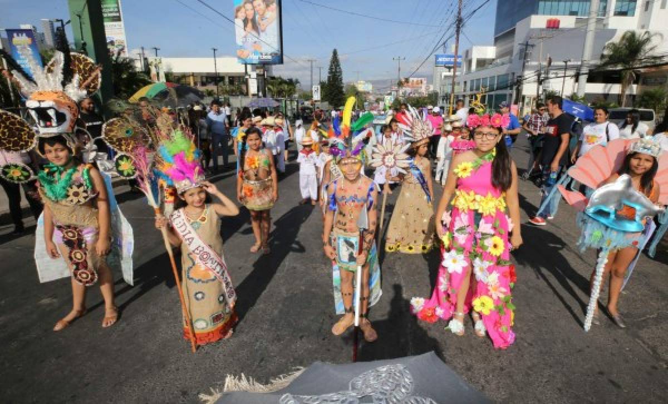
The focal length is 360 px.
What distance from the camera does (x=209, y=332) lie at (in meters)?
3.14

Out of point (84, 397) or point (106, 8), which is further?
point (106, 8)

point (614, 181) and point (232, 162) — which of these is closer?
point (614, 181)

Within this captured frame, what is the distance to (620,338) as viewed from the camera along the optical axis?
10.7ft

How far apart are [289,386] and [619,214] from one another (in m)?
3.21

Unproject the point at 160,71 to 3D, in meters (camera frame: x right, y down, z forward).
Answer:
(-24.94, -18.71, 50.97)

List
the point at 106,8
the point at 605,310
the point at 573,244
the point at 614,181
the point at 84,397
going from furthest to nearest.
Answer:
the point at 106,8
the point at 573,244
the point at 605,310
the point at 614,181
the point at 84,397

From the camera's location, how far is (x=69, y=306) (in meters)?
3.83

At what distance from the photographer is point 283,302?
3928 mm

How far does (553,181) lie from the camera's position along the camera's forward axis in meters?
6.64

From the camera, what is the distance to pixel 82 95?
11.7ft

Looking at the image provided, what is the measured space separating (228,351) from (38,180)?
2238mm

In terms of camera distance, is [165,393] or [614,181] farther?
[614,181]

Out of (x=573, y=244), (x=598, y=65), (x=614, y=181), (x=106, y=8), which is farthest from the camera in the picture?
(x=598, y=65)

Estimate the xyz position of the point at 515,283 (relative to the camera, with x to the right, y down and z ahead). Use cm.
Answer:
(221, 99, 433)

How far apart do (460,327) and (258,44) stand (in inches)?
1232

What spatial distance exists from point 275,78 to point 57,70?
53.9 meters

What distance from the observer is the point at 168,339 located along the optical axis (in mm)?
3279

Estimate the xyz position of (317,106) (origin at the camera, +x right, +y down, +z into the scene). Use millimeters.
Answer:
(-2376, -13435, 49750)

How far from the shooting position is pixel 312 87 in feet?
164

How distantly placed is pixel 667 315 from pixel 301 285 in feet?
12.7

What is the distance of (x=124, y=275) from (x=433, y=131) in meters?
4.00

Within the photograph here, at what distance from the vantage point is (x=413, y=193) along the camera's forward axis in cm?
526
